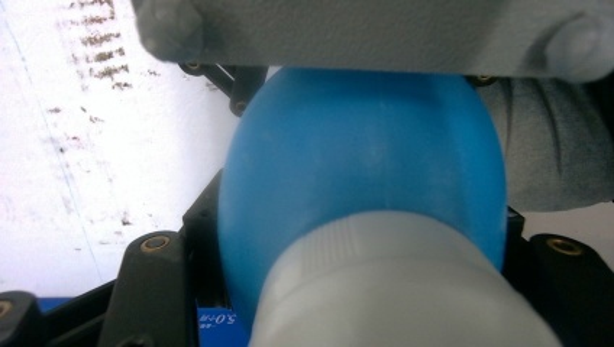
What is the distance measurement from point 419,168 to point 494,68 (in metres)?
0.026

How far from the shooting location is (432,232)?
0.067 metres

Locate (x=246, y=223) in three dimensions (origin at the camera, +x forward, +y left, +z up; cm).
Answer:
(8.4, 1.6, -1.3)

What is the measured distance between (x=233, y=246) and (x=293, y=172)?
0.027 metres

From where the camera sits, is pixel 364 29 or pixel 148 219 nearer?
pixel 364 29

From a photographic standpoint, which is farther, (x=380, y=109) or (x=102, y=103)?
(x=102, y=103)

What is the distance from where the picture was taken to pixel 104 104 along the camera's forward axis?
23.8 cm

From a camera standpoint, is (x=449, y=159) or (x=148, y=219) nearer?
(x=449, y=159)

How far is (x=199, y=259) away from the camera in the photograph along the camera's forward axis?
3.66 inches

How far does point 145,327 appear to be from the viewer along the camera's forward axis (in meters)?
0.061

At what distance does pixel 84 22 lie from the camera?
0.219 m

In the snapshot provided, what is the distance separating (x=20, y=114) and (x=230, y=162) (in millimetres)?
257

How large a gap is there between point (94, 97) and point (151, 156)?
5.9 centimetres

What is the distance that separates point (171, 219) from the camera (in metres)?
0.269

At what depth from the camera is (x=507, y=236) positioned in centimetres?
9.0

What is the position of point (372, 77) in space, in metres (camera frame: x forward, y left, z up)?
(0.079, -0.016, 0.024)

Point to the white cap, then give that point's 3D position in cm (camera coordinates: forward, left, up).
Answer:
(404, 288), at (5.4, -1.7, -2.0)

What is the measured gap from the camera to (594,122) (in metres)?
0.319
